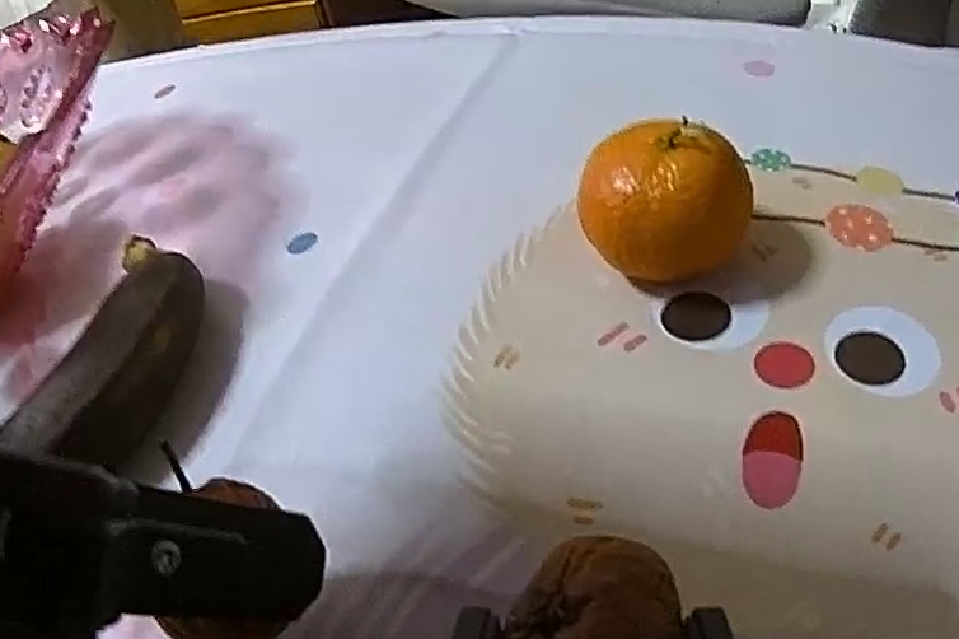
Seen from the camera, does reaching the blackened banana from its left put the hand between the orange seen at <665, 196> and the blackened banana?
No
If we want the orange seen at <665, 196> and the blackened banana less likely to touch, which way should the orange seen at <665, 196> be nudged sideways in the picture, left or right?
Right
